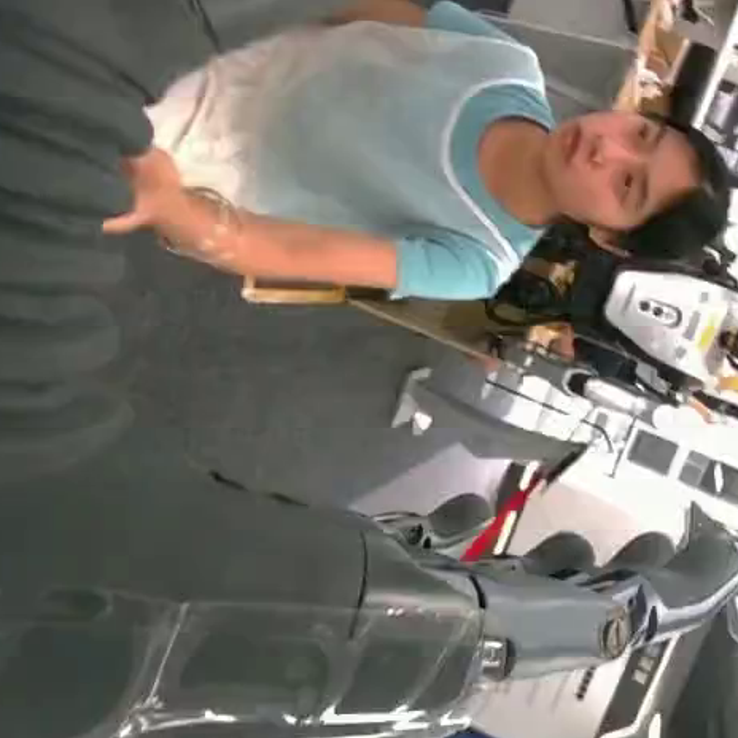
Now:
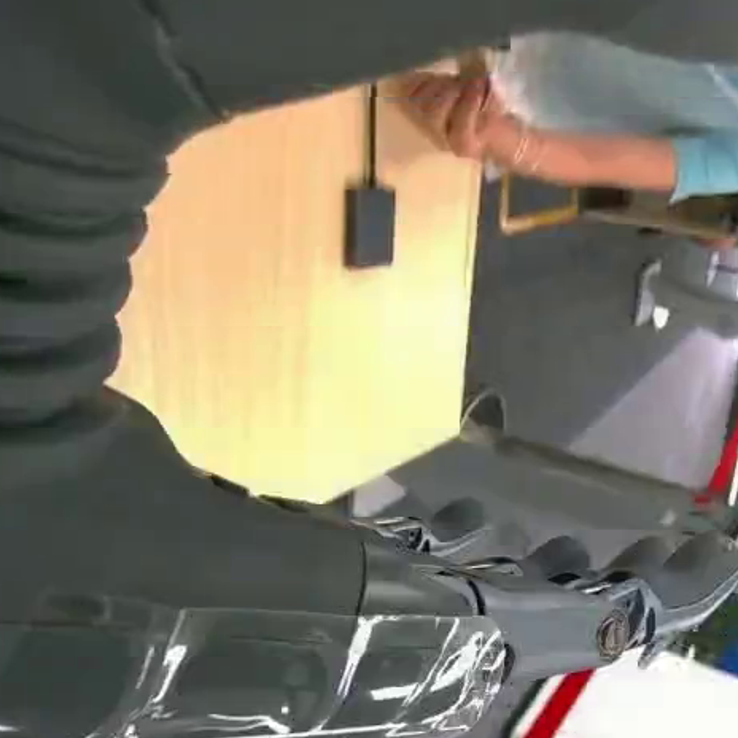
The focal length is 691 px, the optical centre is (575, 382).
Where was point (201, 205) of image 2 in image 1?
out of view
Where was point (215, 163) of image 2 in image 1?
out of view
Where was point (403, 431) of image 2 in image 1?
out of view
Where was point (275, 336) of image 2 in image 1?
out of view
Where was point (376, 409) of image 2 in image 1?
out of view
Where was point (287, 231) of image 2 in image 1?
out of view
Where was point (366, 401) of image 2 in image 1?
out of view
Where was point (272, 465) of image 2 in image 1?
out of view
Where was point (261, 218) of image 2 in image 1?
out of view
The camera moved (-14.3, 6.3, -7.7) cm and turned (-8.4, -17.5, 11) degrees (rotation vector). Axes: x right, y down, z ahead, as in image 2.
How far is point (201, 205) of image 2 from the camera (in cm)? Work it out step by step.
In image 1: out of view, so can't triangulate
Depth ≈ 43.5 cm
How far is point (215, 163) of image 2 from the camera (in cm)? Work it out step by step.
In image 1: out of view, so can't triangulate
Depth ≈ 43.7 cm
